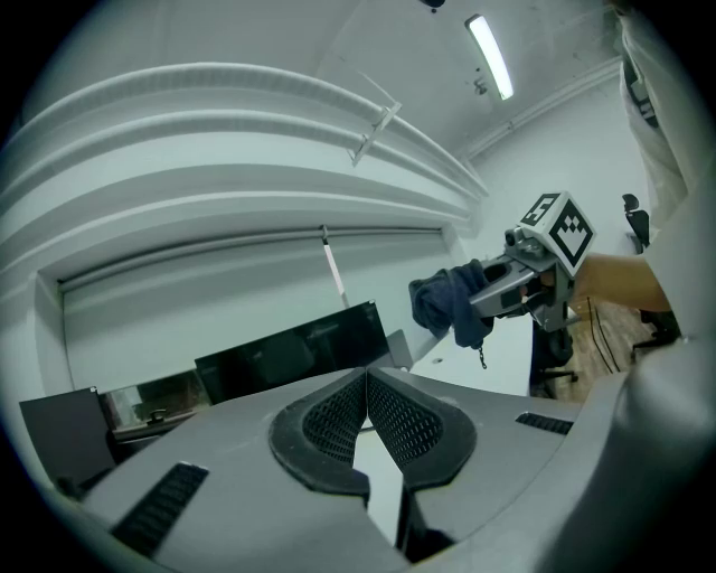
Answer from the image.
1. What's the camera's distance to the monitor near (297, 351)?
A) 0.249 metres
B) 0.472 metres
B
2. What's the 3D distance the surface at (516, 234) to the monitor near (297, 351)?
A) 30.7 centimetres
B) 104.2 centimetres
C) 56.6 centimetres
C
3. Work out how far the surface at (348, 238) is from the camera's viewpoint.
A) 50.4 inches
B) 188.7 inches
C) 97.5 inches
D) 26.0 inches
A
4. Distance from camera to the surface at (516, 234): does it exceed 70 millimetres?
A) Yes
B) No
A
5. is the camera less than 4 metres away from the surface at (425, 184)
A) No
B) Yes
B
